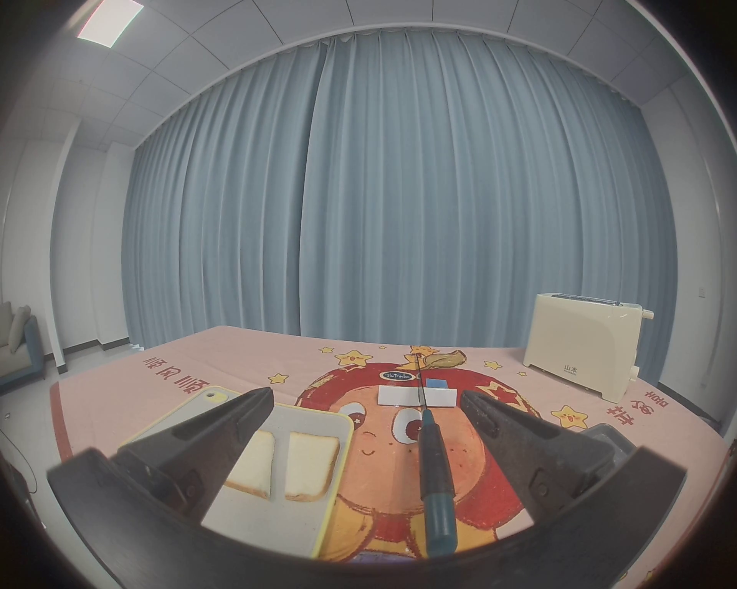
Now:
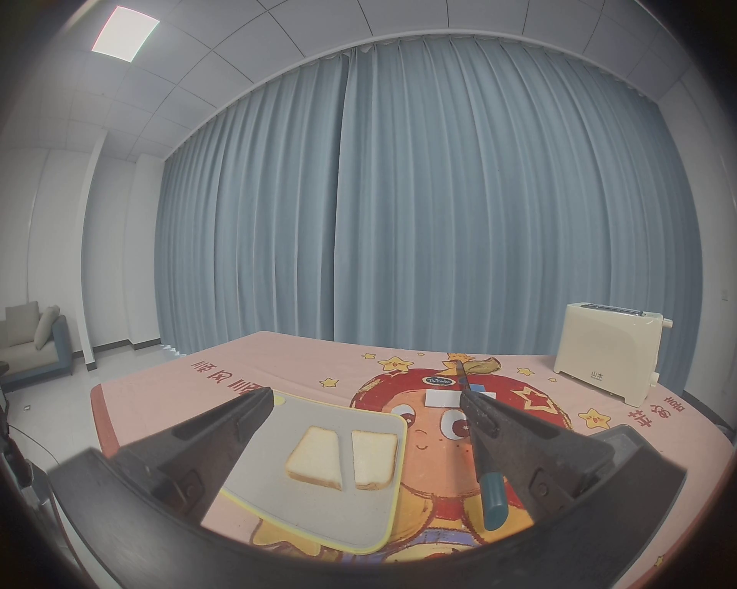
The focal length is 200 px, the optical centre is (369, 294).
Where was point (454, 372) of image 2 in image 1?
[415, 366]
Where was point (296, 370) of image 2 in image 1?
[246, 365]
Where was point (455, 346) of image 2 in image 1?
[423, 340]
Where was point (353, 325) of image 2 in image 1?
[320, 319]
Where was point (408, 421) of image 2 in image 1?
[356, 422]
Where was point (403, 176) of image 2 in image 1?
[372, 166]
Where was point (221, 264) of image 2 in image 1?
[186, 257]
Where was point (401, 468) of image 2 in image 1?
[340, 477]
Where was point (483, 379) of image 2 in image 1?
[445, 373]
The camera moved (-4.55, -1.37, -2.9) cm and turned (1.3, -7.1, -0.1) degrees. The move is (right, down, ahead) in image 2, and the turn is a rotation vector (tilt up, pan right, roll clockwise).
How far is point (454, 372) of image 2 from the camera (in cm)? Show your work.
Match in image 1: (415, 366)
Lens distortion: too large to triangulate
Depth by eye ~ 40.5 cm
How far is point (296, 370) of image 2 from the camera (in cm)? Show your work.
Match in image 1: (246, 365)
Lens distortion: too large to triangulate
Depth by eye ~ 41.3 cm
